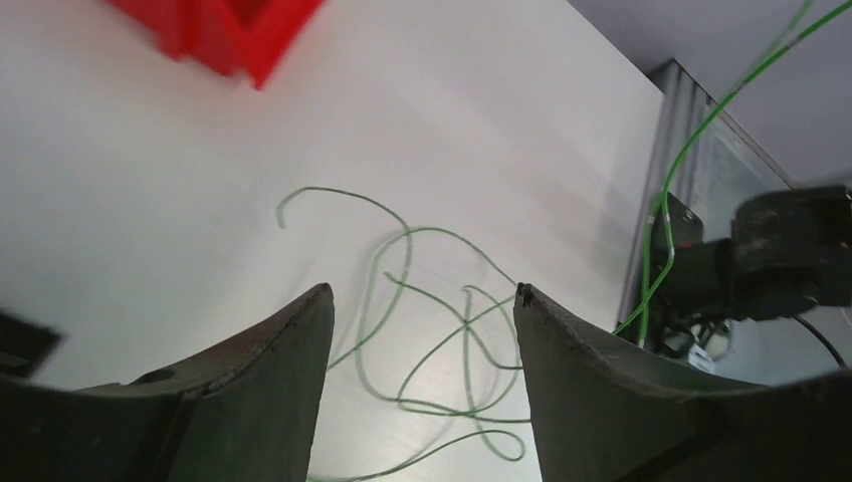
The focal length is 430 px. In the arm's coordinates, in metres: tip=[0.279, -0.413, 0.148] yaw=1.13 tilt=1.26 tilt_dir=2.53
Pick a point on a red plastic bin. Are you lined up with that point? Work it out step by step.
Red plastic bin: pixel (238, 34)
Spot straight below the gripper: (325, 338)
Error right in the image ≈ -0.074 m
Error up in the image ≈ 0.150 m
Image right, in the arm's axes = (cos(yaw), sin(yaw)) = (cos(1.13), sin(1.13)) = (0.427, 0.904)
Image up, in the arm's axes = (-sin(yaw), cos(yaw)) = (-0.904, 0.427)
Move = error right · image right + error up · image up = -0.074 · (0.427, 0.904) + 0.150 · (-0.904, 0.427) = (-0.167, -0.003) m
Goal = tip + move = (0.279, -0.413) + (-0.167, -0.003) = (0.112, -0.416) m
Distance to move = √((-0.167)² + (-0.003)²) = 0.167 m
Lined up (within 0.02 m)? 0.167 ≥ 0.02, so no
